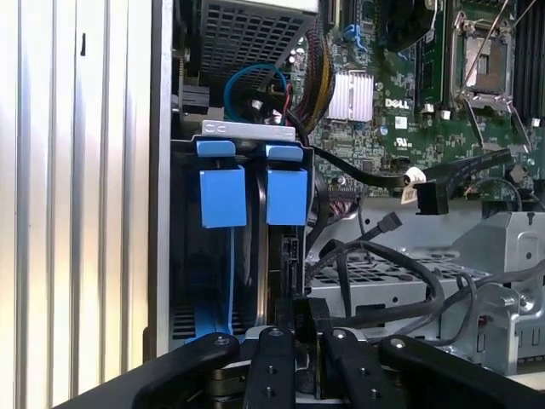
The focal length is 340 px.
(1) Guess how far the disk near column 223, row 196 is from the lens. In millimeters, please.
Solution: About 153 millimeters
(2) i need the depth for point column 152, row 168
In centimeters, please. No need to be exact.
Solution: About 13 centimeters
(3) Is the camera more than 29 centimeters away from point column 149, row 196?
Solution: No
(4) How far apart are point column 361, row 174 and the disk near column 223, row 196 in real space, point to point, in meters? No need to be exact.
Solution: About 0.09 meters
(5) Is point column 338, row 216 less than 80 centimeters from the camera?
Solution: Yes
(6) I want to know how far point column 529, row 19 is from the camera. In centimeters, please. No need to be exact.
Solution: About 36 centimeters
